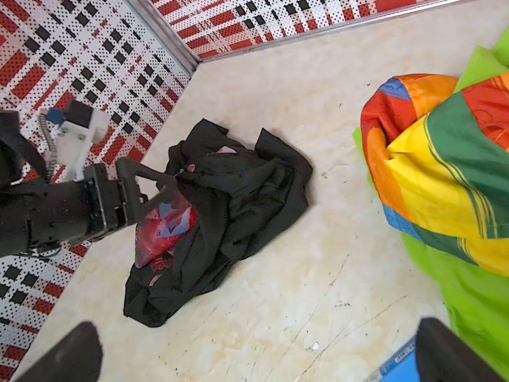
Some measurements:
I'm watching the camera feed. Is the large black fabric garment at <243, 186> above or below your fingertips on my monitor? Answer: The large black fabric garment at <243, 186> appears above the fingertips in the photo.
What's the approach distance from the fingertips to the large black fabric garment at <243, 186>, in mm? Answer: About 306 millimetres along the axis.
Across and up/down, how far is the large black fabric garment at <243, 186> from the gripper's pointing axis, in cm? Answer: You'd move 1.9 centimetres left and 15.0 centimetres down.
